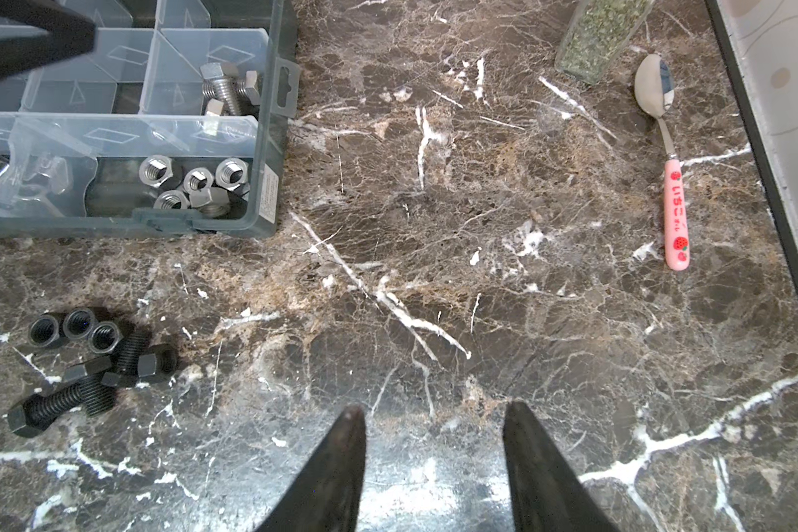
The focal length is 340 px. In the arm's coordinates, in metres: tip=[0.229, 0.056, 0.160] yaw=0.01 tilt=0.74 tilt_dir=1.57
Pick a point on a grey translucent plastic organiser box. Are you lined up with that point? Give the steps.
Grey translucent plastic organiser box: at (56, 119)
Spot straight below the gripper: (431, 367)
Error right in the image ≈ -0.240 m
Error up in the image ≈ 0.147 m
Image right, in the arm's axes = (cos(yaw), sin(yaw)) = (cos(0.01), sin(0.01)) = (1.000, 0.010)
Image up, in the arm's axes = (-sin(yaw), cos(yaw)) = (-0.010, 1.000)
Move = error right × image right + error up × image up = -0.240 × (1.000, 0.010) + 0.147 × (-0.010, 1.000) = (-0.241, 0.145) m
Goal = tip + move = (0.229, 0.056) + (-0.241, 0.145) = (-0.012, 0.201) m
Distance to move = √((-0.241)² + 0.145²) = 0.281 m
Lined up (within 0.02 m)? 0.281 ≥ 0.02, so no
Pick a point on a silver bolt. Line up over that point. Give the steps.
Silver bolt: at (219, 73)
Spot straight below the gripper: (431, 367)
Error right in the image ≈ -0.154 m
Error up in the image ≈ 0.194 m
Image right, in the arm's axes = (cos(yaw), sin(yaw)) = (cos(0.01), sin(0.01)) = (1.000, 0.010)
Image up, in the arm's axes = (-sin(yaw), cos(yaw)) = (-0.010, 1.000)
Move = error right × image right + error up × image up = -0.154 × (1.000, 0.010) + 0.194 × (-0.010, 1.000) = (-0.156, 0.192) m
Goal = tip + move = (0.229, 0.056) + (-0.156, 0.192) = (0.073, 0.248) m
Distance to move = √((-0.156)² + 0.192²) = 0.247 m
Lined up already (within 0.02 m)? 0.247 ≥ 0.02, so no
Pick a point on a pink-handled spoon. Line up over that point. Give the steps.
Pink-handled spoon: at (653, 79)
Spot straight below the gripper: (431, 367)
Error right in the image ≈ 0.192 m
Error up in the image ≈ 0.218 m
Image right, in the arm's axes = (cos(yaw), sin(yaw)) = (cos(0.01), sin(0.01)) = (1.000, 0.010)
Image up, in the arm's axes = (-sin(yaw), cos(yaw)) = (-0.010, 1.000)
Move = error right × image right + error up × image up = 0.192 × (1.000, 0.010) + 0.218 × (-0.010, 1.000) = (0.190, 0.220) m
Goal = tip + move = (0.229, 0.056) + (0.190, 0.220) = (0.419, 0.276) m
Distance to move = √(0.190² + 0.220²) = 0.291 m
Lined up already (within 0.02 m)? 0.291 ≥ 0.02, so no
